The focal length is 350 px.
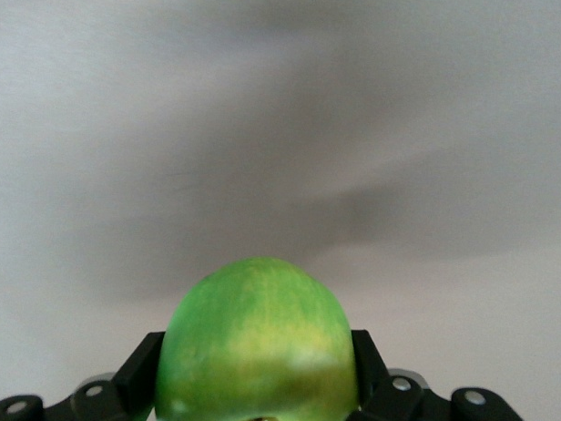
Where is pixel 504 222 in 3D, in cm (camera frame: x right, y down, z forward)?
(13.6, 0.7, 21.2)

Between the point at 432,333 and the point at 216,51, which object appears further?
the point at 432,333

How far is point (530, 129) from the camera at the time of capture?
0.589ft

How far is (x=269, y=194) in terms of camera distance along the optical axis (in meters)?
0.226

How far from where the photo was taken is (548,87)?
0.550 ft

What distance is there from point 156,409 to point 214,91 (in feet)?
0.503

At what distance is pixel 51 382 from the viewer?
428 millimetres

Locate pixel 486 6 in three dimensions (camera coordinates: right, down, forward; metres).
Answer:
(0.091, -0.090, 0.154)

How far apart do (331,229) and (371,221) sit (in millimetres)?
26

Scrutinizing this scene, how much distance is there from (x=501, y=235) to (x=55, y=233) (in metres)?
0.322

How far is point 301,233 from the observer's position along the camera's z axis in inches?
9.45

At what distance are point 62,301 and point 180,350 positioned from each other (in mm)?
278

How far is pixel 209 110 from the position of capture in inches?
7.92

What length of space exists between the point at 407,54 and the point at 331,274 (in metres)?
0.152

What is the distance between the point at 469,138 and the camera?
187 millimetres

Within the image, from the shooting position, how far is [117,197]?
24.8 centimetres

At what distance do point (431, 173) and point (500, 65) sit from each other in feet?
0.205

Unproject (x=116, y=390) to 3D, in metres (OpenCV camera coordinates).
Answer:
(-0.051, 0.055, 0.107)

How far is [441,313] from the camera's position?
0.262m

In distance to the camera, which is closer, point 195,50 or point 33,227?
point 195,50

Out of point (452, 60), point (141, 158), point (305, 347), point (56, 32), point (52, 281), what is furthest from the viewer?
point (52, 281)

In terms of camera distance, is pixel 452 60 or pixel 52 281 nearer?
pixel 452 60

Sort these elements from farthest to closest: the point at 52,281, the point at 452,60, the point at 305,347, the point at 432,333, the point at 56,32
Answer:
the point at 52,281
the point at 432,333
the point at 56,32
the point at 452,60
the point at 305,347
